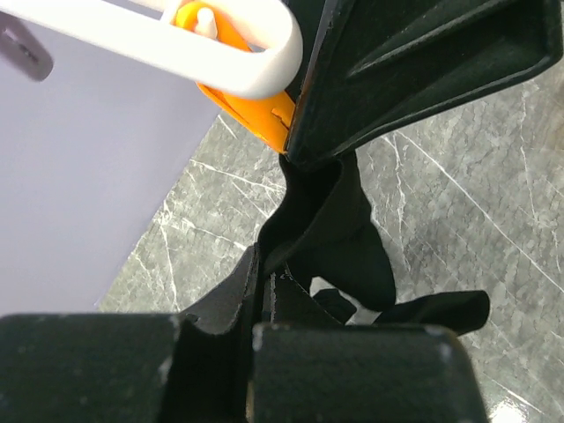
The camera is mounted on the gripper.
Input: Looking at this photo, is pixel (26, 306) farther from the camera than pixel (134, 234)?
Output: no
Input: Looking at this photo, is pixel (380, 154) farther from the camera than pixel (257, 144)?
Output: no
Input: Looking at this photo, is pixel (538, 103) farther from the camera than pixel (335, 68)?
Output: yes
Input: Checking: how far is pixel (58, 186) from my camera right now?
Output: That's 18.3in.
